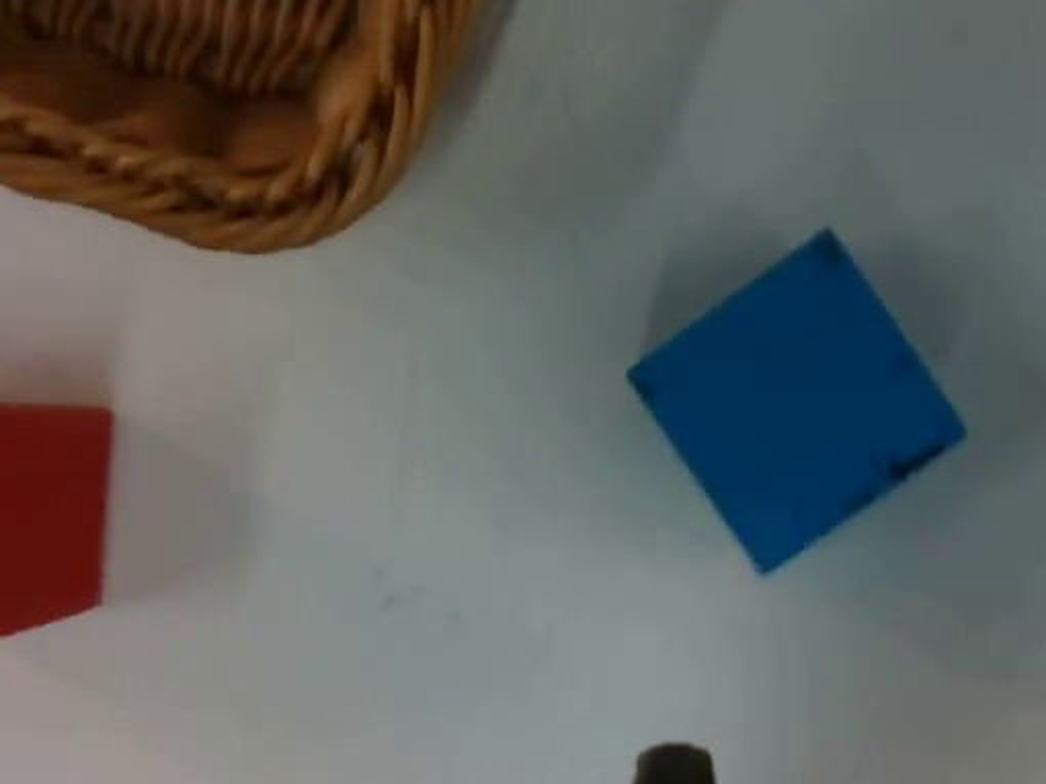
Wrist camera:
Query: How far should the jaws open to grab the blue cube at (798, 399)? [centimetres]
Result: 5.0 cm
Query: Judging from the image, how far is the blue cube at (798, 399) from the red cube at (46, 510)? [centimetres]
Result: 16.6 cm
